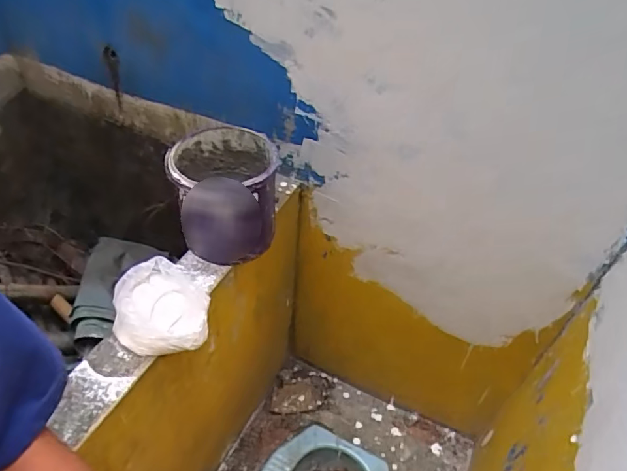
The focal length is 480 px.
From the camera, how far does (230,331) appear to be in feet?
3.171

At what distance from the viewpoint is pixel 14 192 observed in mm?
1337

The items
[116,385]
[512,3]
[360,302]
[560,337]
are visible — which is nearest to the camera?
[512,3]

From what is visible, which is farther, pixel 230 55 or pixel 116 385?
pixel 230 55

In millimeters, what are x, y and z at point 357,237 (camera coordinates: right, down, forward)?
(99, 5, 1083)

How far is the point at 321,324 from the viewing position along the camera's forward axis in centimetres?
134.3

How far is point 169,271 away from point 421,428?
96.1 cm

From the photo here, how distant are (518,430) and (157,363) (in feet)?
3.045

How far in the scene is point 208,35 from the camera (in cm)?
92.0

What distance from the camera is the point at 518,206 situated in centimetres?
88.3

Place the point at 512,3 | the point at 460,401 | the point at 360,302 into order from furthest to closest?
the point at 460,401, the point at 360,302, the point at 512,3

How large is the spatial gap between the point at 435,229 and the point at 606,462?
1.631 feet

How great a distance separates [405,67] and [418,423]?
104.7cm

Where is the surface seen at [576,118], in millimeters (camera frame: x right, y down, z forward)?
(406, -181, 741)

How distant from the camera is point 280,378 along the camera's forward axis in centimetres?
145.3

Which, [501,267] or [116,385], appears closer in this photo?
[116,385]

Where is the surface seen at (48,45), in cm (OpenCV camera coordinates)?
(-61.9, -44.2, 111.7)

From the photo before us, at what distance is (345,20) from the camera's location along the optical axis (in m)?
0.771

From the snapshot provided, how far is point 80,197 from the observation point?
133.4 centimetres

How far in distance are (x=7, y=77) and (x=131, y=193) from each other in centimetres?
40.8

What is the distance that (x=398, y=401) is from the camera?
1439mm

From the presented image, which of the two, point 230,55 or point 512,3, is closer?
point 512,3

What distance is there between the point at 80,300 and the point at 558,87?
984 mm
